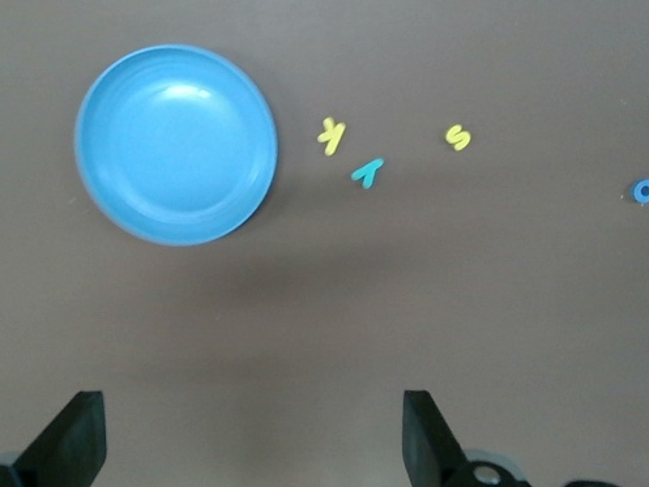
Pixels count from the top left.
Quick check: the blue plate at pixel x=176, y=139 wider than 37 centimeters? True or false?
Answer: false
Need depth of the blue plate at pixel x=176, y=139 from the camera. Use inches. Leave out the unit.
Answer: 20.4
